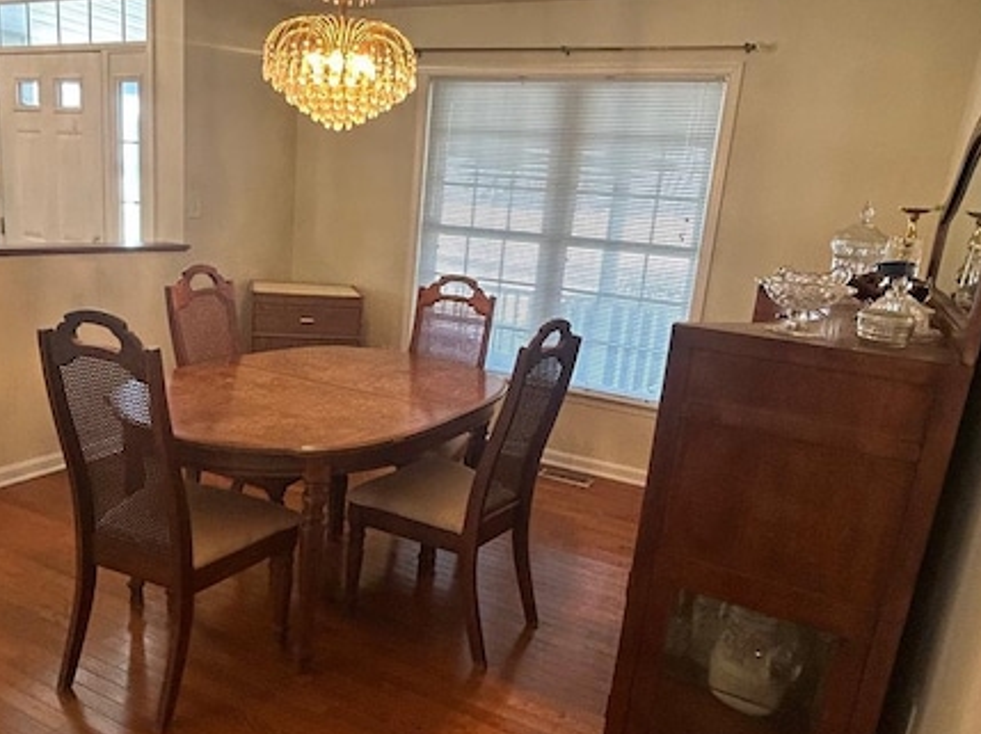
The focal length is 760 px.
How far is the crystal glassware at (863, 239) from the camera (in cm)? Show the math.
Opposite edges: (830, 275), (881, 228)
Physical span ~ 17.3 cm
Span in pixels = sqrt((881 - 830)**2 + (275 - 228)**2) = 69 px
Depth = focal length * physical span / span in pixels = 760 * 17.3 / 69 = 190.6 cm
